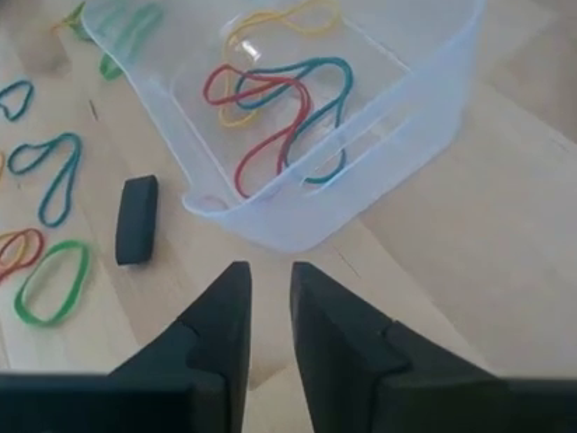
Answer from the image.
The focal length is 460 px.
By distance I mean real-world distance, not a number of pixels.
Input: Point (318, 233) from point (549, 97), distance?
Output: About 0.125 m
Input: Is point (363, 344) more than 0.2 m from where the picture was taken? Answer yes or no.
Output: No
Input: Depth comparison between point (268, 23) and point (320, 369): which is farther?
Output: Point (268, 23)
Input: Tell me the distance from the viewpoint to point (318, 233).
Output: About 0.241 m
Input: between point (570, 282) and point (373, 219) which is further from camera
Output: Point (373, 219)
Input: What depth does the camera see point (549, 97) at?
Output: About 0.231 m
Input: Distance between point (373, 219) and point (363, 344) please
Output: About 0.168 m
Input: Not the pixel distance, the real one: how far is point (570, 282) from point (320, 369)?
Output: About 0.151 m
